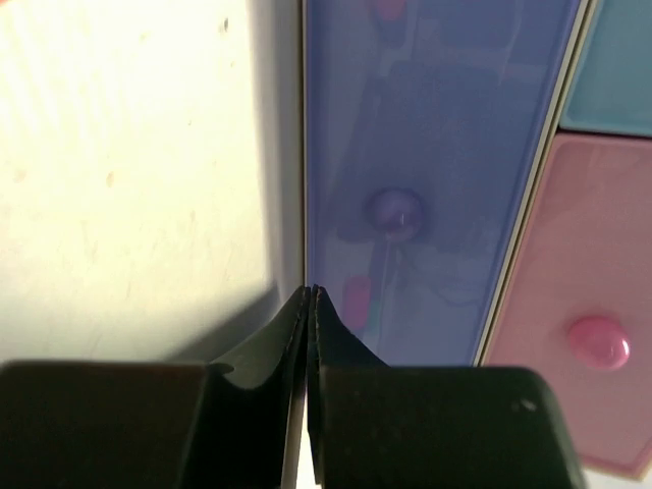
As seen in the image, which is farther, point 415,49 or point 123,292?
point 415,49

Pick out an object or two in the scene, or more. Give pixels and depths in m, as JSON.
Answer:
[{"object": "round knob", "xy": [395, 211], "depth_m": 0.141}, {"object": "blue drawer", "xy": [621, 61], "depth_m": 0.103}, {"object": "pink drawer", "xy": [571, 234], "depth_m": 0.131}]

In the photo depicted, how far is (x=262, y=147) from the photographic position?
11.4 cm

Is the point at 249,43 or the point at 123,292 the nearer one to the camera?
the point at 123,292

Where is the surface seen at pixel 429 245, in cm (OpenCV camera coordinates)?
(3.7, -0.2, 14.5)

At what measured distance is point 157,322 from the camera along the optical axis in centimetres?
7.9

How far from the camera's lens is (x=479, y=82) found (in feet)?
0.379

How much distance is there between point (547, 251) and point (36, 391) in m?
0.144

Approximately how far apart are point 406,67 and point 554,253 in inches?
3.12

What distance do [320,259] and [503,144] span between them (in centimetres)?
7.7

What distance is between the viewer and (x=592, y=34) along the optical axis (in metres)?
0.103

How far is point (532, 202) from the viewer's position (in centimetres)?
12.9

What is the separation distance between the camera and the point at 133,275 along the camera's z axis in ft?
0.230

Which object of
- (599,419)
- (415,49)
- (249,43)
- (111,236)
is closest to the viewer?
(111,236)

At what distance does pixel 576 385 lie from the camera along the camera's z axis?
158 mm

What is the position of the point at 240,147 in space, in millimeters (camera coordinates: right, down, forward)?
(-22, -26, 101)

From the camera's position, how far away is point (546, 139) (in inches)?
4.58

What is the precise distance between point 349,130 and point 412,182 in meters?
0.027
